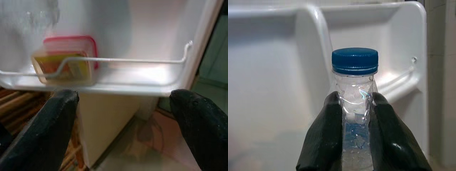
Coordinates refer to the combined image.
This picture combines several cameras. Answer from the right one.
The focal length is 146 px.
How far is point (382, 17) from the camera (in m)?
0.24
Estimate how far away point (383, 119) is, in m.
0.07
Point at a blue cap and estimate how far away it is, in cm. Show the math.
Location: (354, 61)
Edge pixels: (331, 61), (378, 61)
Size in pixels = 378 - 331 = 47 px
Physical size: about 2.8 cm
Depth = focal length * physical size / size in pixels = 146 * 2.8 / 47 = 8.7 cm
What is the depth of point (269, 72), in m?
0.16
